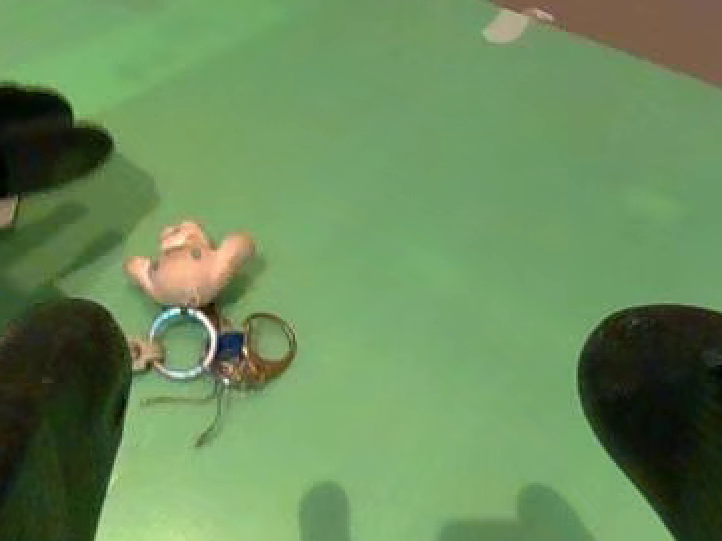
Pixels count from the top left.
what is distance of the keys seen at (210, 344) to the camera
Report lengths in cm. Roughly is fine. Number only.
31
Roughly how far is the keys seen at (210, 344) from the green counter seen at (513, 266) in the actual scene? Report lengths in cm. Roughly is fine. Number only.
14
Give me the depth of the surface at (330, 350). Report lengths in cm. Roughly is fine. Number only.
32
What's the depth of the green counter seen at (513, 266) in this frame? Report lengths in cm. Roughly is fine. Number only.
36
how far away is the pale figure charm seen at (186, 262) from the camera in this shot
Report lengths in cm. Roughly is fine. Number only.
31
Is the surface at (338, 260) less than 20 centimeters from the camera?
nope
